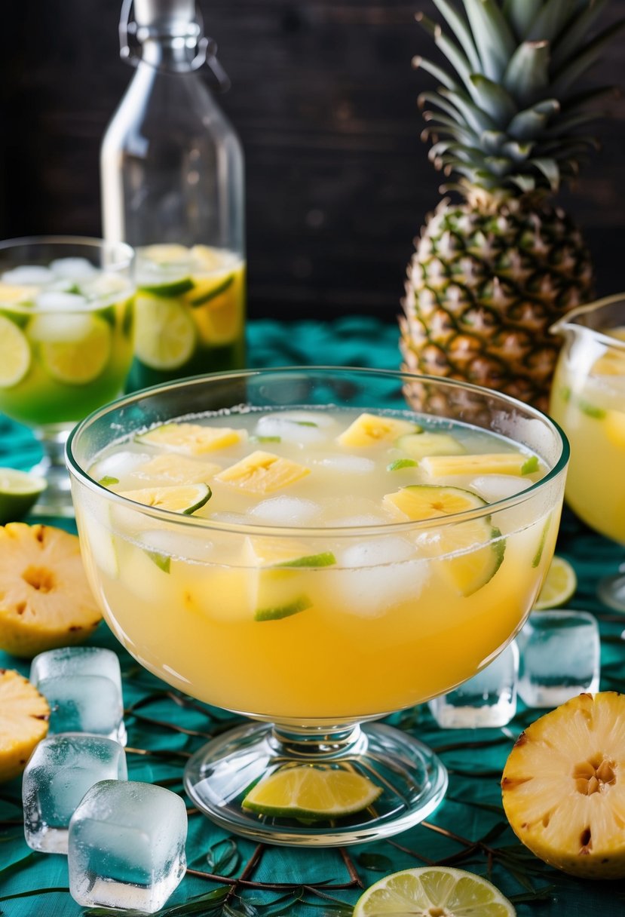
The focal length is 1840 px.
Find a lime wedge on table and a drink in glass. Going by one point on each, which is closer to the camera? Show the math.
Lime wedge on table: pixel (311, 793), depth ≈ 71.3 cm
Drink in glass: pixel (317, 567), depth ≈ 63.4 cm
Compare the depths: 63.4 < 71.3
Closer: drink in glass
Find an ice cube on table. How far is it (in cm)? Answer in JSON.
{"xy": [64, 784], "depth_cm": 68.6}
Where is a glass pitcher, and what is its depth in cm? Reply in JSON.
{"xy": [596, 420], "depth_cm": 86.5}
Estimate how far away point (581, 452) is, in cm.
87.8
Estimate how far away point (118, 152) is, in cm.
110.4
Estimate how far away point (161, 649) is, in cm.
68.0
